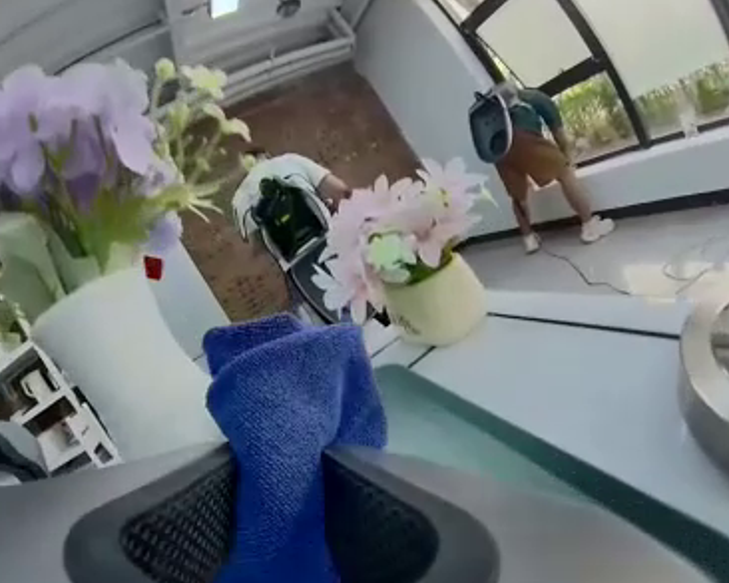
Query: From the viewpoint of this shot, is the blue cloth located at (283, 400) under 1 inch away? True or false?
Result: False.
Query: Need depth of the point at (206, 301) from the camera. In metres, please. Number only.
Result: 1.867
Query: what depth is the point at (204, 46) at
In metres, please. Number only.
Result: 2.002
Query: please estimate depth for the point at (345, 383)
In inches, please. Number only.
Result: 4.0
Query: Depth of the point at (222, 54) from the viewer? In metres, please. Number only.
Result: 2.247
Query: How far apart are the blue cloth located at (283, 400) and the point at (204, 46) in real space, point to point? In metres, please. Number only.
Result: 3.216
